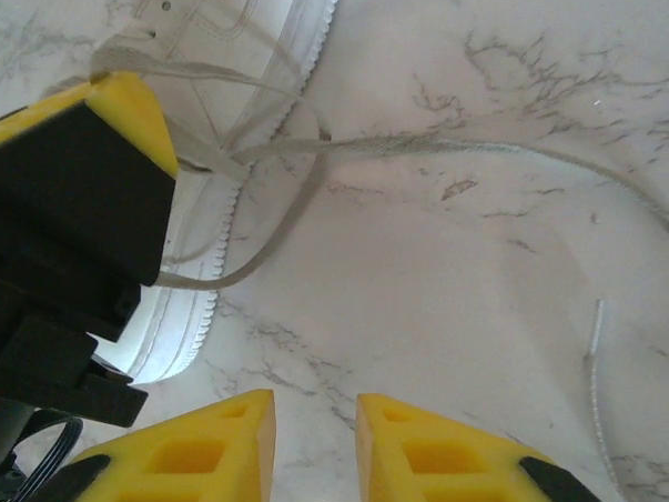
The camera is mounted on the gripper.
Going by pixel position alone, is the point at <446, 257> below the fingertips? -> no
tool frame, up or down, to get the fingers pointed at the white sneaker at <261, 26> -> up
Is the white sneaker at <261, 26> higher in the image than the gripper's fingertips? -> yes
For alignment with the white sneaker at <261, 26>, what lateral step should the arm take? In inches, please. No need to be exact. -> 1 in left
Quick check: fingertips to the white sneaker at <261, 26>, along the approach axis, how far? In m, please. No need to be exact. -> about 0.14 m
